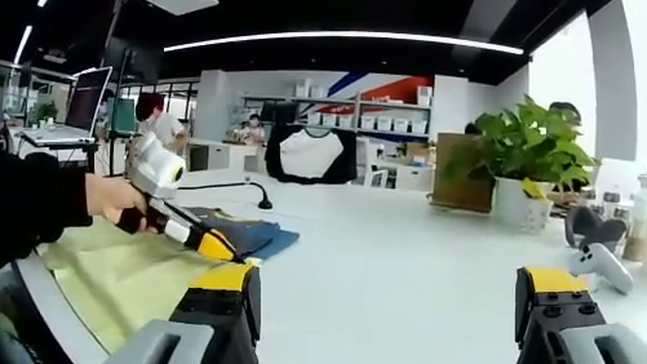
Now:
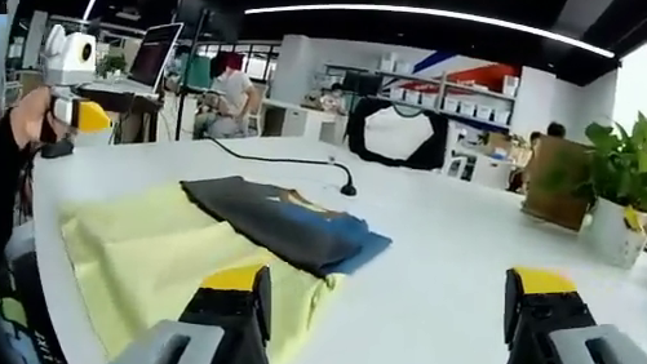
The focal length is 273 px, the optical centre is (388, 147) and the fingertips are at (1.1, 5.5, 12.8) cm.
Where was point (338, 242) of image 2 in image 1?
[255, 240]
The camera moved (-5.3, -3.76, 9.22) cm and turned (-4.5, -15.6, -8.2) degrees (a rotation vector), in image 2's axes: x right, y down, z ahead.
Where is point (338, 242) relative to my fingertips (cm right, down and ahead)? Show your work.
Same point in image 1: (255, 240)
Lens distortion: too large to triangulate
Depth ~ 36.0 cm
Right of the camera ~ -6.9 cm
Down from the camera ~ 13.2 cm
Offset = (right, down, depth) - fingertips = (-6.9, 13.2, 36.0) - (1.1, 5.5, 12.8) = (-8.0, 7.7, 23.2) cm
Is that point where the fingertips would close? no
